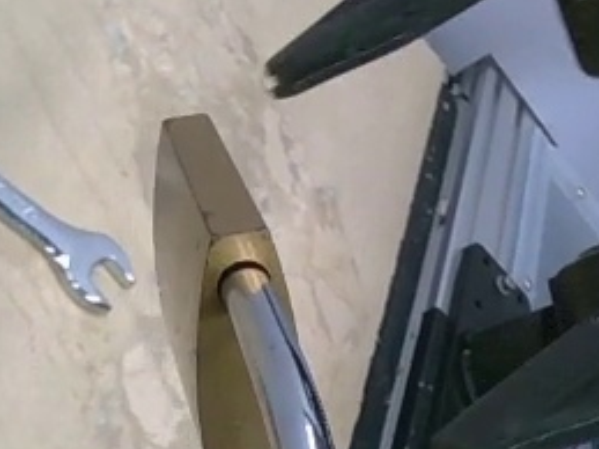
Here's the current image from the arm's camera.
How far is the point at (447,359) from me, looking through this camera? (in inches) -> 22.6 in
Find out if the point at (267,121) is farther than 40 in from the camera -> no
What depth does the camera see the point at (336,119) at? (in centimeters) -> 60.7 cm
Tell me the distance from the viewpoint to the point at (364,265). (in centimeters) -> 57.2 cm
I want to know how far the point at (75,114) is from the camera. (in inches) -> 17.8 in
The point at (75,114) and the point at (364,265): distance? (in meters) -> 0.194 m
